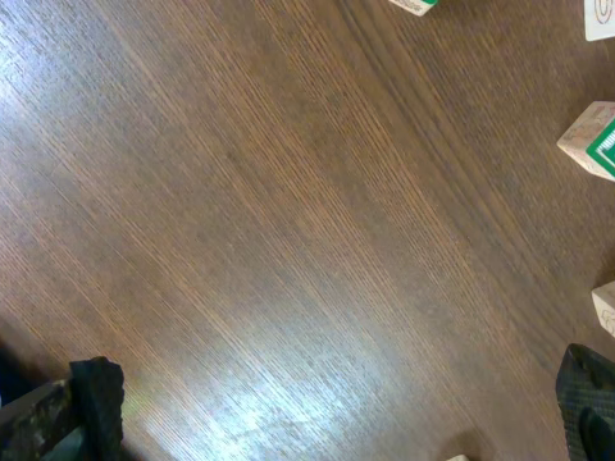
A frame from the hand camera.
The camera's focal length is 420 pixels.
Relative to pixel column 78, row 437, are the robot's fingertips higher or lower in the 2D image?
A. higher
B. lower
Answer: A
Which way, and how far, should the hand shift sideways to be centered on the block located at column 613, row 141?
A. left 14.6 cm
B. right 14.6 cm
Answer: B
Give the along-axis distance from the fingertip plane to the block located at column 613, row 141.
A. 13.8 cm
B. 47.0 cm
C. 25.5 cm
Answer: A
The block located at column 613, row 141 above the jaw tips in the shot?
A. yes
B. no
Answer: A
